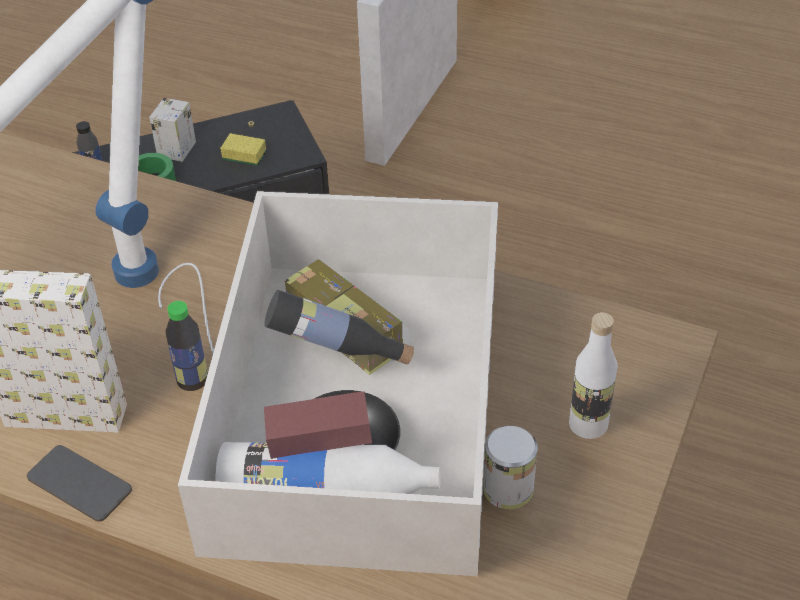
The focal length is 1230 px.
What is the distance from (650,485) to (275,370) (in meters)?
0.617

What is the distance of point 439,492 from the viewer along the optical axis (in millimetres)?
1811

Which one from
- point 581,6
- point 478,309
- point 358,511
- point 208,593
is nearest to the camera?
point 358,511

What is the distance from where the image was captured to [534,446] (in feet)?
5.683

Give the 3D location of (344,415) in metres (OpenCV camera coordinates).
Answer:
(-0.077, 0.161, 1.714)

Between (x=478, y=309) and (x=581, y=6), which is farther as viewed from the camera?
(x=581, y=6)

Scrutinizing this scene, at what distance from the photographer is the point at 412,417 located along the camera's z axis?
191.1 centimetres

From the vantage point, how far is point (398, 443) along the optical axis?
182.9cm

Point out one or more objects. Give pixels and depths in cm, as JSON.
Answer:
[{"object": "box", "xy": [56, 355], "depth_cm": 178.6}]

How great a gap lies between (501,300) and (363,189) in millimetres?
1572

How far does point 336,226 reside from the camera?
6.789ft

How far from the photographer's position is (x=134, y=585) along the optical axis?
2.681 meters

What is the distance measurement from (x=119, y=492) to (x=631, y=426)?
2.561 feet

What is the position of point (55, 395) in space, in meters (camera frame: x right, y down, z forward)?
(-0.519, 0.144, 1.853)

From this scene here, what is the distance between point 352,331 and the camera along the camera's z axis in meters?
1.861

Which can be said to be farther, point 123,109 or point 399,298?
point 399,298

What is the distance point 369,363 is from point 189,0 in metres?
2.758

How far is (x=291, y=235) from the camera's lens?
209.4 centimetres
